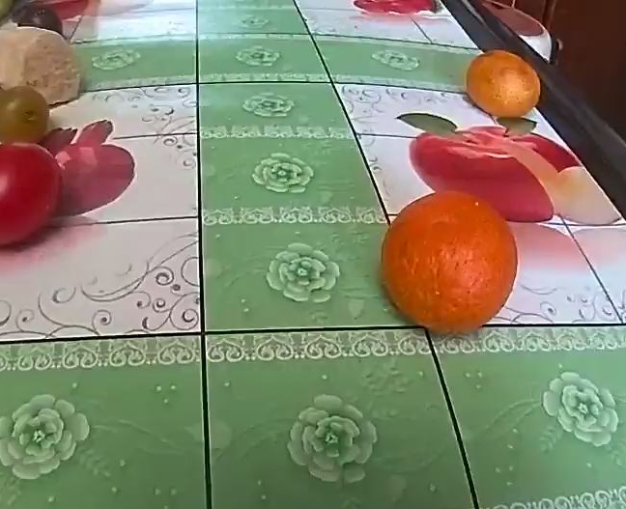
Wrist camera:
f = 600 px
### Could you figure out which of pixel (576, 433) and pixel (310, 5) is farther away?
Pixel (310, 5)

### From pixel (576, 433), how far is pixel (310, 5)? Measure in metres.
Around 0.289 m

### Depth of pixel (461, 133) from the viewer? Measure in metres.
Around 0.236 m

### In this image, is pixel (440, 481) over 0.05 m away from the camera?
Yep

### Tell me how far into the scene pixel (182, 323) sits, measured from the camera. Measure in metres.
Around 0.147 m

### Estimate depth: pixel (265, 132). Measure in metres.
Around 0.218 m

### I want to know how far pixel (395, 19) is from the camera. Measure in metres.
Around 0.335 m

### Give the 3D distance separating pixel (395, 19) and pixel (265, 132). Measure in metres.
Around 0.166 m

